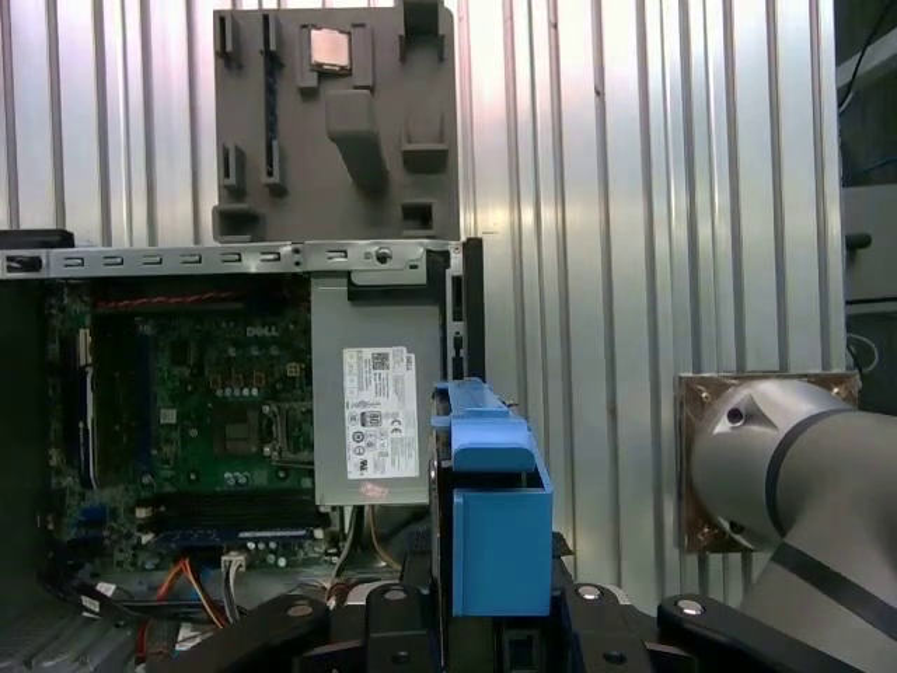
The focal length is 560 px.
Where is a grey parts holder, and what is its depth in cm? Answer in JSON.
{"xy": [334, 98], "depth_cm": 34.4}
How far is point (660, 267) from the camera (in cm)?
49.7
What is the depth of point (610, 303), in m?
0.50
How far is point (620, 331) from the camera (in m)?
0.50
